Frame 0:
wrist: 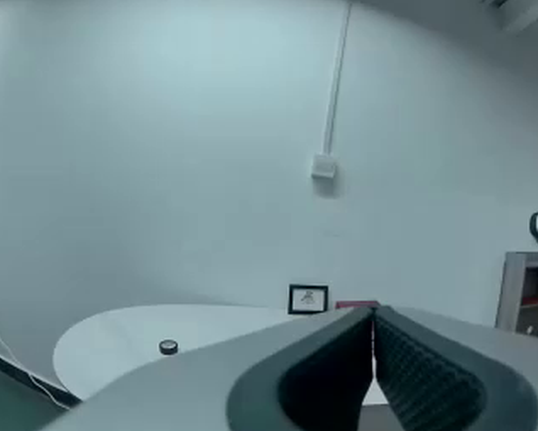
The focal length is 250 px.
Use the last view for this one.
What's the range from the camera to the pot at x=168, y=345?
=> Roughly 71.6 cm.
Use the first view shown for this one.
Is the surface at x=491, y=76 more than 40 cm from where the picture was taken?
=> Yes.
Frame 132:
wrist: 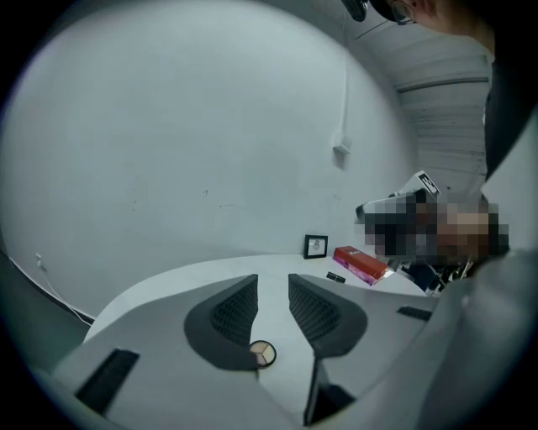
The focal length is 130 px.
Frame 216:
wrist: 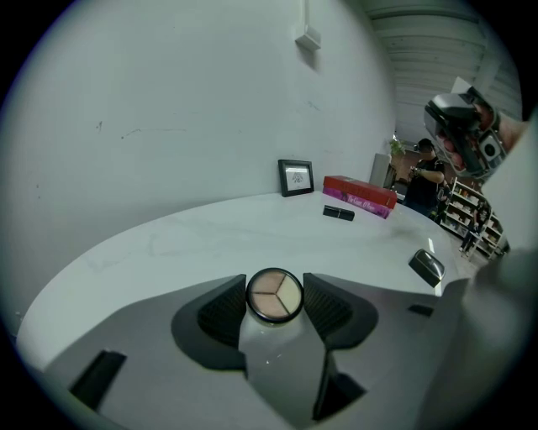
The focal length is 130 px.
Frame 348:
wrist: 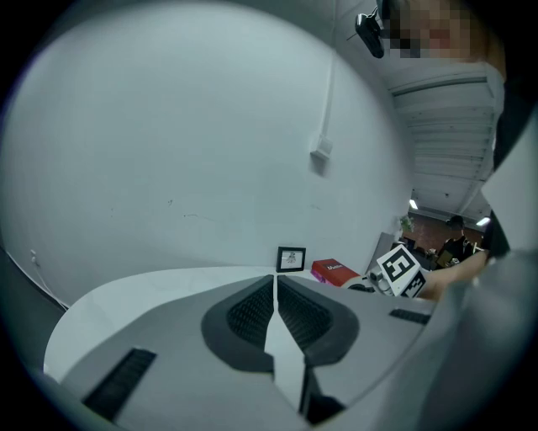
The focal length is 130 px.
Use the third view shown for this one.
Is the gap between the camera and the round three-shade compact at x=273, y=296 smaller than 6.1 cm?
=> No.
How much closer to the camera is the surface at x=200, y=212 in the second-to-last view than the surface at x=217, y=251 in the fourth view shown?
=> 19.6 cm.
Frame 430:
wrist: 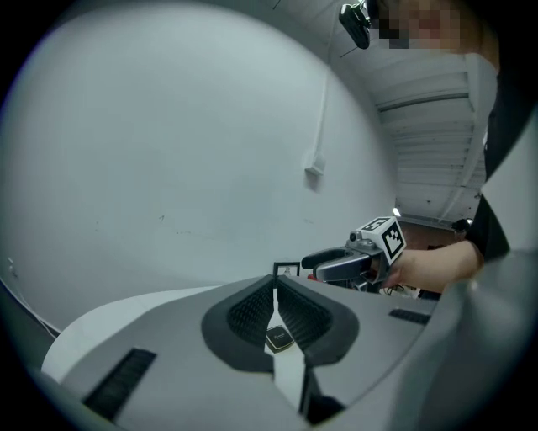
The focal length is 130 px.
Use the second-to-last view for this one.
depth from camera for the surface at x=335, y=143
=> Roughly 55.7 cm.
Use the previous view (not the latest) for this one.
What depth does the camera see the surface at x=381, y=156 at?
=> Roughly 75.7 cm.
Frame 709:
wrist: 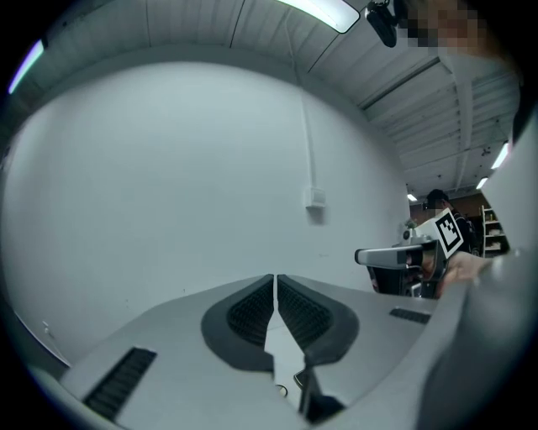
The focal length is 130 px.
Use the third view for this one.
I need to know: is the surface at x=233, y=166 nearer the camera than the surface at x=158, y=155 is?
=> No.
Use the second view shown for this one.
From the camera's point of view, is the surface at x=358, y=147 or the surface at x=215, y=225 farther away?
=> The surface at x=358, y=147.
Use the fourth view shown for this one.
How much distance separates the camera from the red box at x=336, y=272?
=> Roughly 50.2 cm.
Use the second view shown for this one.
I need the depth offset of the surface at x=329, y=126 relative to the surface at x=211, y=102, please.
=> Roughly 17.8 cm.
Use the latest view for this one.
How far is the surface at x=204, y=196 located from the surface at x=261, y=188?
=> Roughly 21.8 cm.
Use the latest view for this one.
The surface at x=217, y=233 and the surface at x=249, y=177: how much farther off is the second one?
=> Roughly 6.4 cm.
